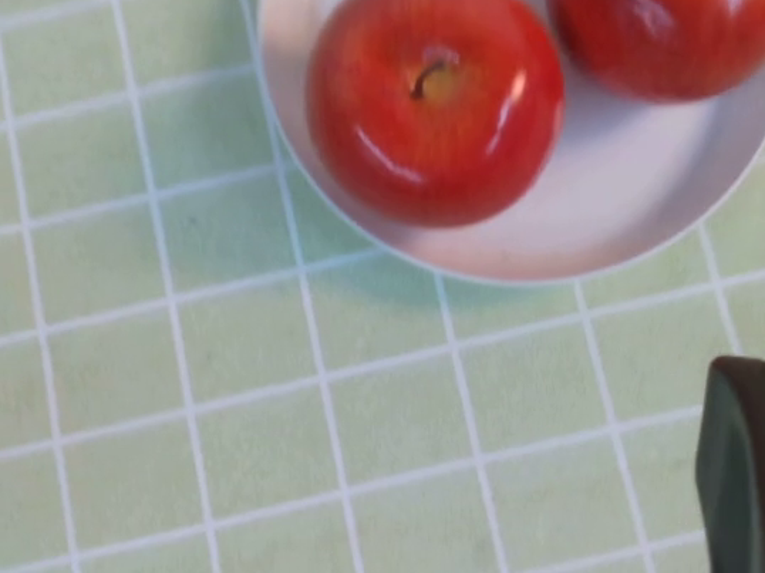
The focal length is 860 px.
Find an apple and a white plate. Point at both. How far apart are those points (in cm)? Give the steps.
Apple: pixel (437, 88), depth ≈ 24.1 cm
White plate: pixel (636, 171), depth ≈ 30.7 cm
Gap across the image ≈ 7.2 cm
Depth gap = 30.7 - 24.1 = 6.6 cm
Straight-line distance = sqrt(gap across the image^2 + depth gap^2) = sqrt(7.2^2 + 6.6^2) = 9.8 cm
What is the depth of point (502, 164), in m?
0.248
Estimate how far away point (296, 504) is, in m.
0.297
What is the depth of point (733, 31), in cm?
24.3
